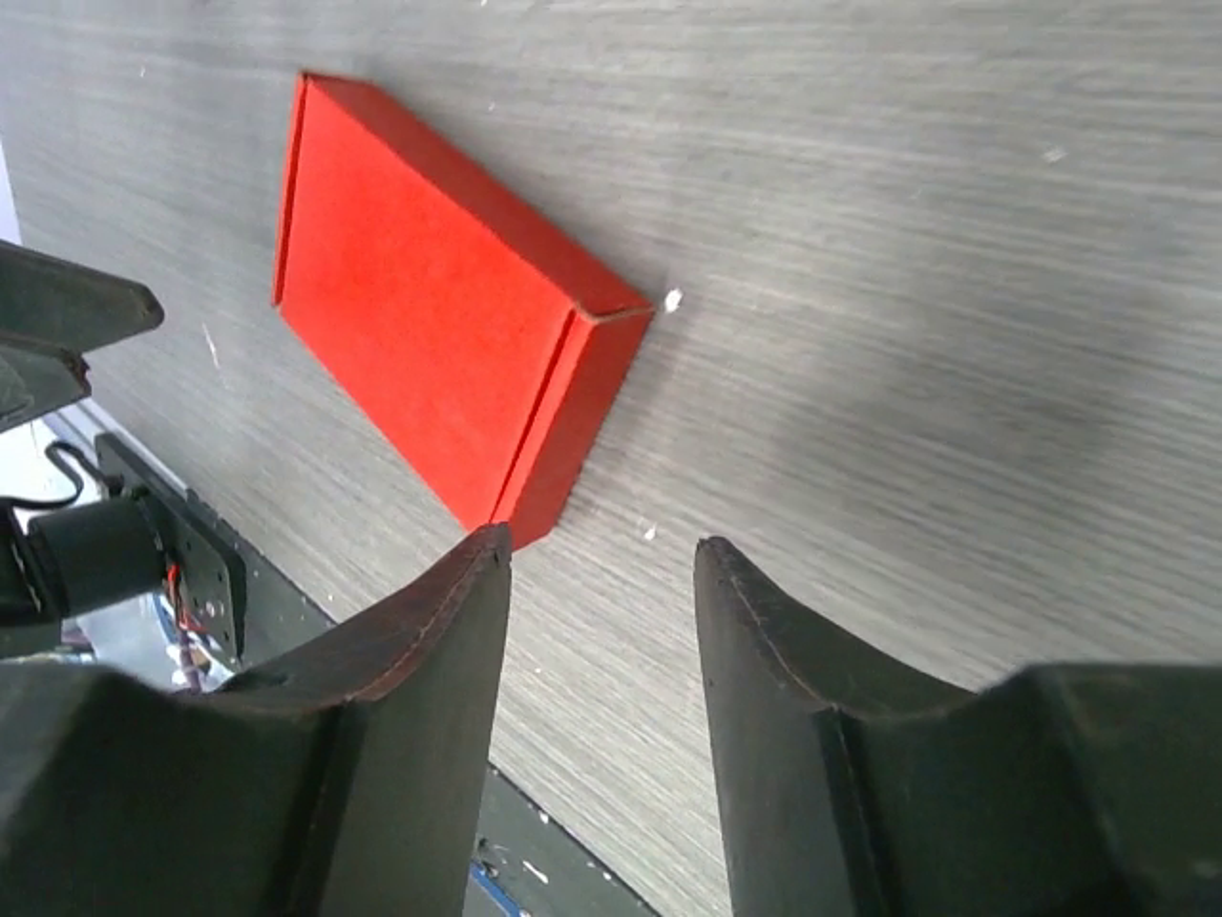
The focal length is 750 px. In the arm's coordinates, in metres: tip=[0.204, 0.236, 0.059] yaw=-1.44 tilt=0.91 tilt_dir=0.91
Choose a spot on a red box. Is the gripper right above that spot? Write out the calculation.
Red box: pixel (478, 333)
Where the gripper would land: (724, 495)
Error right in the picture ≈ -0.058 m
Error up in the picture ≈ 0.037 m
Picture right, in the arm's axes = (cos(yaw), sin(yaw)) = (cos(-1.44), sin(-1.44)) = (0.130, -0.991)
Picture up, in the arm's axes = (-sin(yaw), cos(yaw)) = (0.991, 0.130)
Move = error right * picture right + error up * picture up = -0.058 * (0.130, -0.991) + 0.037 * (0.991, 0.130) = (0.029, 0.062) m
New position = tip + move = (0.204, 0.236) + (0.029, 0.062) = (0.233, 0.298) m
Distance to move = sqrt(0.029^2 + 0.062^2) = 0.068 m
Lined up (within 0.02 m)? 0.068 >= 0.02, so no
